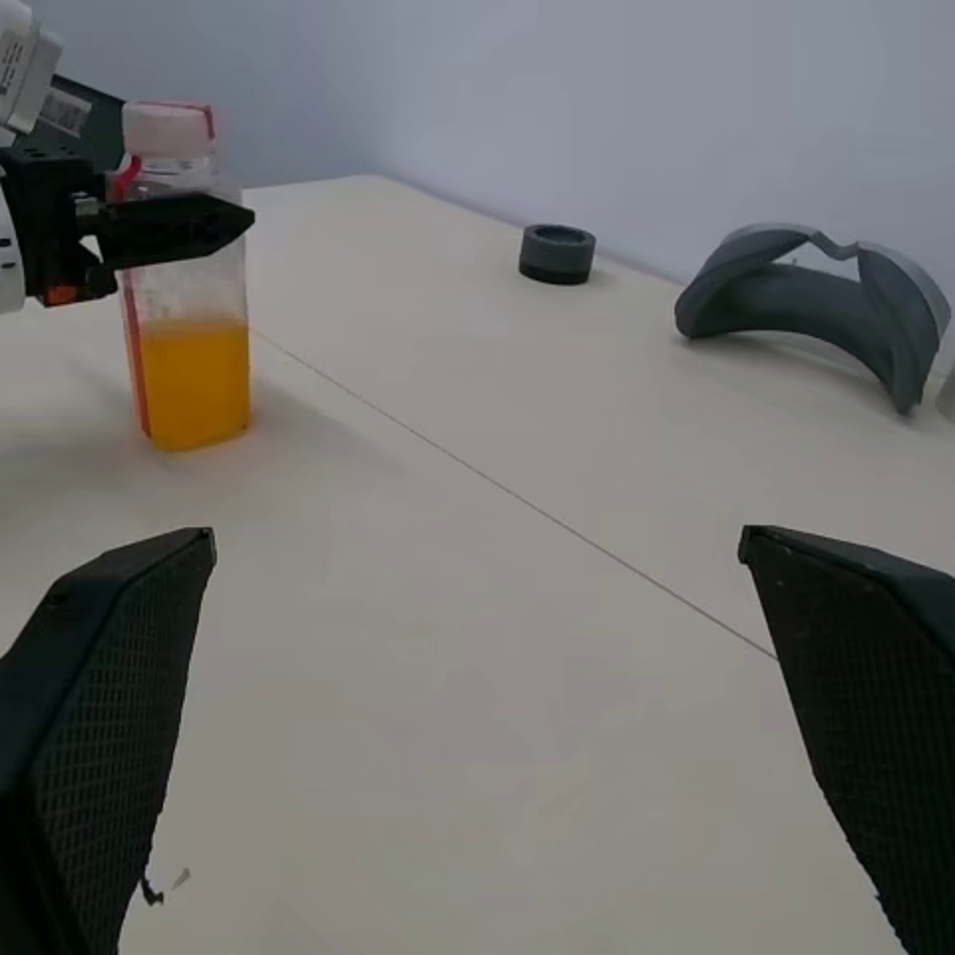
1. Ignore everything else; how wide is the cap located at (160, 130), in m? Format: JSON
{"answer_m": 0.020}
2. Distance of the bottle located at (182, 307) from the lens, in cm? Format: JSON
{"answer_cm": 36.4}
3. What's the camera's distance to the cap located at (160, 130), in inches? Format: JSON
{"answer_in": 12.3}
